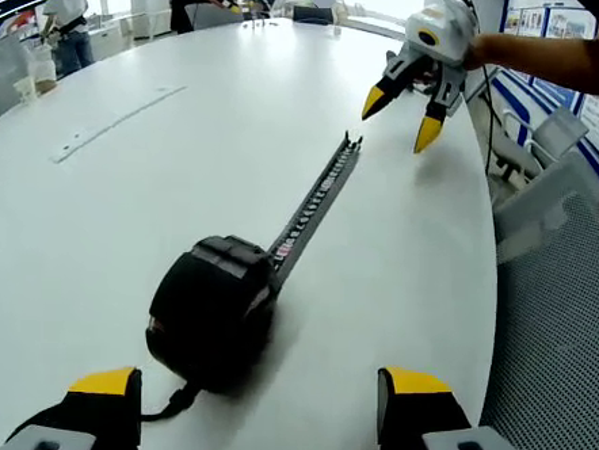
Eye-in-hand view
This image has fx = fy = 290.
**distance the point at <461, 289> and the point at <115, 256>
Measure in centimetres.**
34 cm

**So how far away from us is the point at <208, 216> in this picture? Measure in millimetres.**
271 mm

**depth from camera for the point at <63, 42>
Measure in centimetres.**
151 cm

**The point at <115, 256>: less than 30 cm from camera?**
yes

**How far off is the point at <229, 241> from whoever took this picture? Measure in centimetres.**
15 cm

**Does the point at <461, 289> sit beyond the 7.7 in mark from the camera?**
yes

